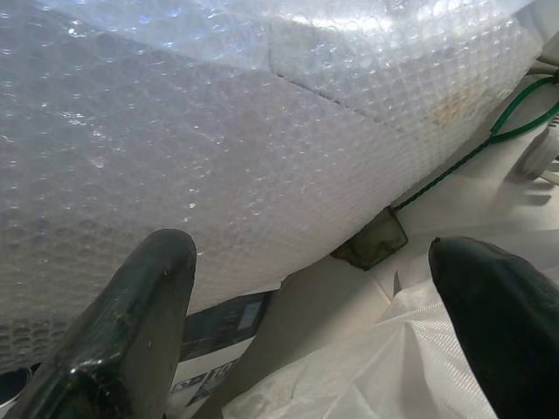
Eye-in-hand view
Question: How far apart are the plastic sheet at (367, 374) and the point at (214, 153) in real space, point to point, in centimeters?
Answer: 29.2 centimeters

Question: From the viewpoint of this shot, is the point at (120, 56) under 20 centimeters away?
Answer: yep

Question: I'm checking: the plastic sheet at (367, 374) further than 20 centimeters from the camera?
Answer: yep

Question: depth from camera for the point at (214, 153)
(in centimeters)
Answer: 15.6 centimeters

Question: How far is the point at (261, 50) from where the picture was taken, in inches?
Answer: 5.5 inches

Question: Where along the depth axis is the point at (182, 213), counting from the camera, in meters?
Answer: 0.171 meters

